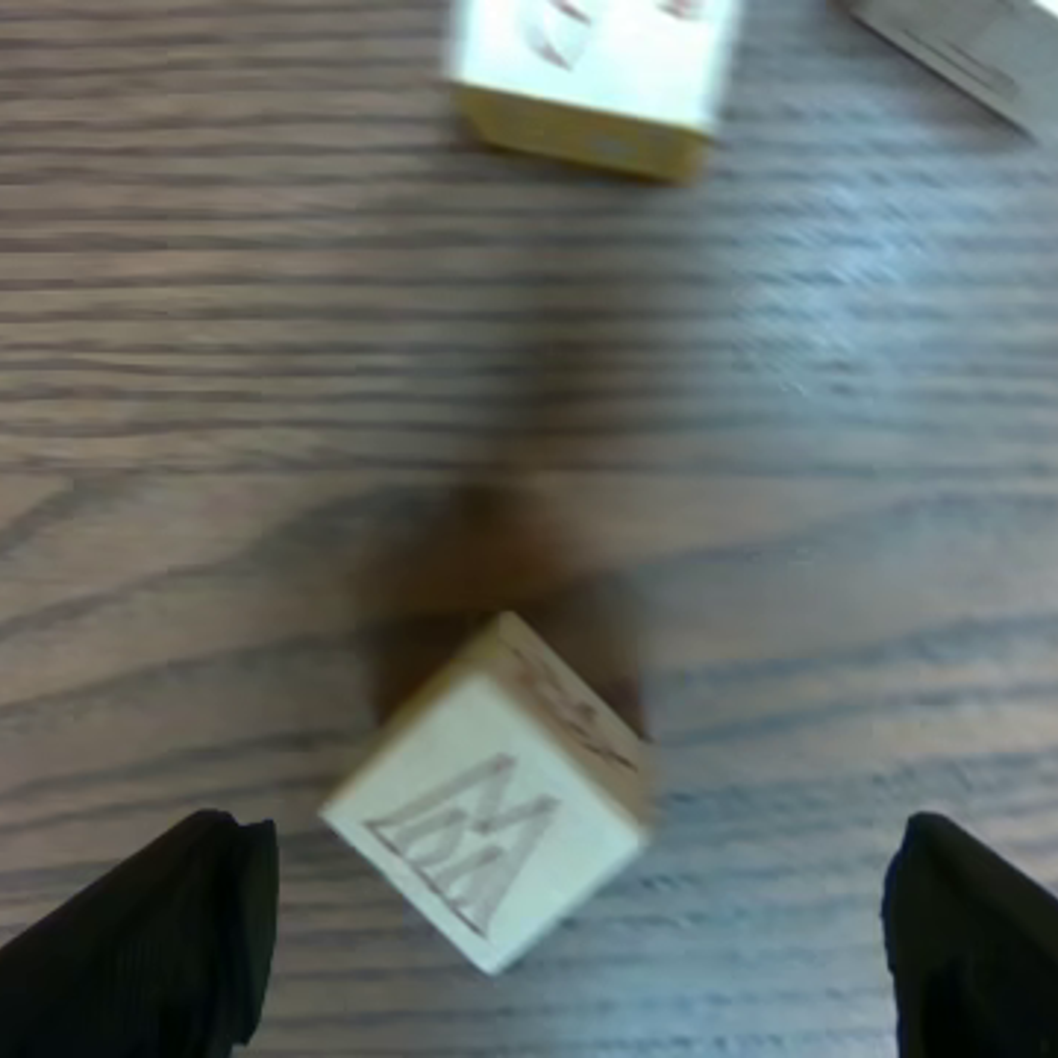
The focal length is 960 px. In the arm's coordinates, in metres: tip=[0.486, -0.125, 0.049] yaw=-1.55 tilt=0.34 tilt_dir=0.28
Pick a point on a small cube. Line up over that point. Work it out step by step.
Small cube: pixel (1044, 57)
Going straight down, the gripper lands at: (554, 785)
Offset right in the image ≈ 0.055 m
Offset up in the image ≈ 0.087 m
Image right, in the arm's axes = (cos(yaw), sin(yaw)) = (cos(-1.55), sin(-1.55)) = (0.021, -1.000)
Image up, in the arm's axes = (-sin(yaw), cos(yaw)) = (1.000, 0.021)
Move = offset right × image right + offset up × image up = 0.055 × (0.021, -1.000) + 0.087 × (1.000, 0.021) = (0.088, -0.053) m
Goal = tip + move = (0.486, -0.125) + (0.088, -0.053) = (0.574, -0.178) m
Distance to move = √(0.088² + (-0.053)²) = 0.103 m
Lined up before moving (within 0.02 m)? 0.103 ≥ 0.02, so no
